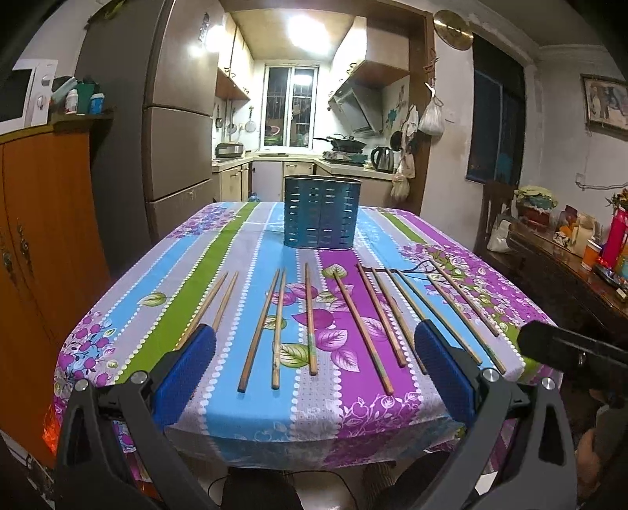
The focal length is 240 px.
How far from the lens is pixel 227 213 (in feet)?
2.326

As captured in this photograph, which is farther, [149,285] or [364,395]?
[149,285]

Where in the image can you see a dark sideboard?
(568, 274)

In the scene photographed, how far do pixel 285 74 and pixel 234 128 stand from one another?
1.124 metres

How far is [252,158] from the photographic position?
2748mm

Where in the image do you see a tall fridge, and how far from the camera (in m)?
[172,130], 0.706 m

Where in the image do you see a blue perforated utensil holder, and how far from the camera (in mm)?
[321,213], 460 mm

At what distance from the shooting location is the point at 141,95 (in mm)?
521

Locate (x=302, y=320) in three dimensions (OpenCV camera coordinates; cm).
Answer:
(-1.6, 7.4, 29.0)

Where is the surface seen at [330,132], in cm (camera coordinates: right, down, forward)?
(22.1, -184.2, 313.3)

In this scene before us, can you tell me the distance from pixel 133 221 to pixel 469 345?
1.036 m

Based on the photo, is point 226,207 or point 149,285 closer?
point 149,285

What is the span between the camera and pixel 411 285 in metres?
0.371

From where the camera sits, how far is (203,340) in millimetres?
99

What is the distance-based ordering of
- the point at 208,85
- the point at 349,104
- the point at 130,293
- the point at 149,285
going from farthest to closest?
the point at 349,104 > the point at 208,85 > the point at 149,285 > the point at 130,293

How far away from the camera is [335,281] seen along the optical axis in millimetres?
378

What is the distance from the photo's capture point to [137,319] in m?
0.248

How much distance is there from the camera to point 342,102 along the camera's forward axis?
2.318 metres

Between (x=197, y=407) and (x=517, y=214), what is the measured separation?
2375mm

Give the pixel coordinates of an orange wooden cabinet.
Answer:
(42, 235)

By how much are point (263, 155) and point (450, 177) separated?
2404 millimetres
